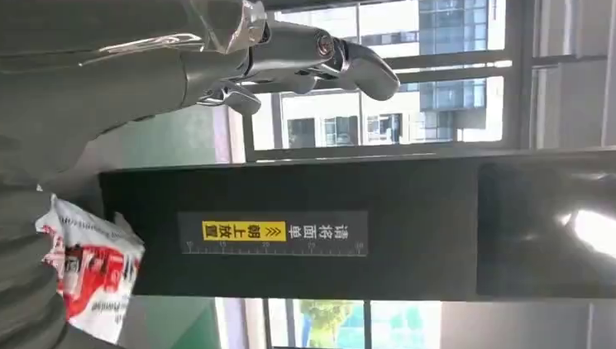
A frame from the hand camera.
Query: what is distance of the spot at pixel (229,270) to the camera
(in millimeters) Reply in plain English.
Result: Maybe 364 millimeters.
Query: How far is the spot at pixel (161,288) from the spot at pixel (469,238), in millimeters? Reply in plain English.
Result: They're about 315 millimeters apart.
Query: If I'm looking through this camera, how far away is the spot at pixel (161,288), in millimeters? Reply in plain English.
Result: About 379 millimeters.
Query: how far between the spot at pixel (373,273) and the spot at pixel (373,279)
(in millimeters) Reply in plain English.
Result: That's roughly 7 millimeters.
Query: How far away does the spot at pixel (209,227) sit from the point where this was shot, in millimeters? Reply in plain English.
Result: I'd say 361 millimeters.
